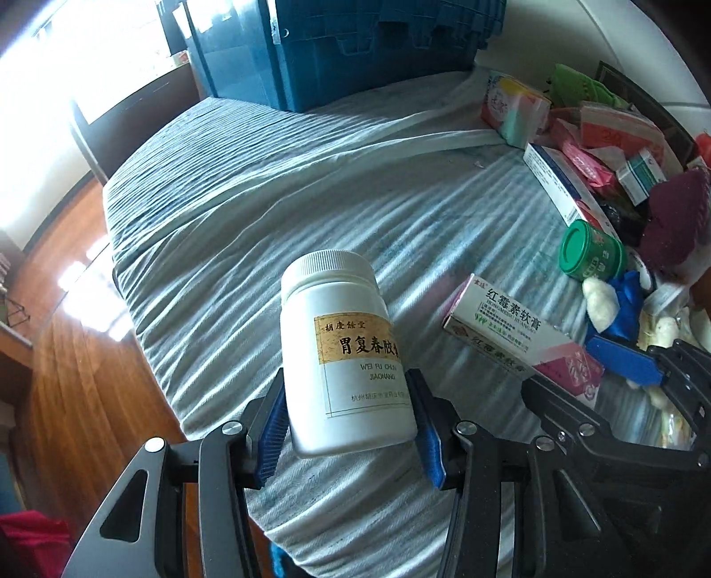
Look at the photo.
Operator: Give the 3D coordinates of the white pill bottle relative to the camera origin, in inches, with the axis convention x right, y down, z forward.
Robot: (-0.1, 0.9, 3.3)
